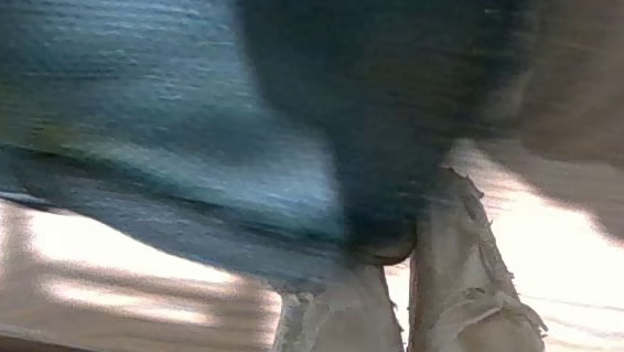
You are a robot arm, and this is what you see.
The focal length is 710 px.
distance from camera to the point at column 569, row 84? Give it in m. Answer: 0.242 m
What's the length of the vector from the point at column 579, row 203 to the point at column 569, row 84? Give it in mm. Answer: 48 mm
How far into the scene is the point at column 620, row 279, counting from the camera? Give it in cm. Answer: 27.9 cm
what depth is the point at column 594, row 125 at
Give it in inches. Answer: 9.8 in
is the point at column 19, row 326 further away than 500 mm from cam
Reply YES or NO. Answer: NO
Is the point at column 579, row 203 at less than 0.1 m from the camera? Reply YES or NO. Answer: NO
